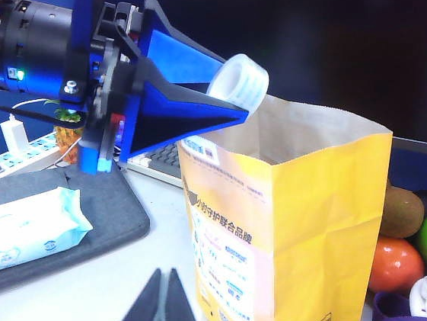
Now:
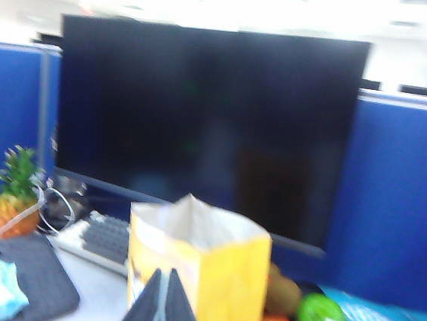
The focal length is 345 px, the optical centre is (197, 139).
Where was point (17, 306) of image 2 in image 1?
[80, 233]
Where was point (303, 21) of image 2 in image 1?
out of view
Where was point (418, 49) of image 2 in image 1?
out of view
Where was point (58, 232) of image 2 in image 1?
hidden
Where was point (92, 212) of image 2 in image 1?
hidden
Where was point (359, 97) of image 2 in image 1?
out of view
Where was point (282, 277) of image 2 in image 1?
[394, 188]
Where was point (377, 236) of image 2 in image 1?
out of view
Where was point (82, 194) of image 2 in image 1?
hidden
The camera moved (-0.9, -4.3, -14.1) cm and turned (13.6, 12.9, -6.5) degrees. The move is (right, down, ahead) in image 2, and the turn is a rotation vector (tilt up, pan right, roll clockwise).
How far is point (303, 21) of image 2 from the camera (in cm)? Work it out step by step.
Match in image 1: out of view, so can't triangulate
Depth ≈ 442.5 cm
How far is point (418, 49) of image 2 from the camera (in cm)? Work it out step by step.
Match in image 1: out of view, so can't triangulate
Depth ≈ 415.2 cm
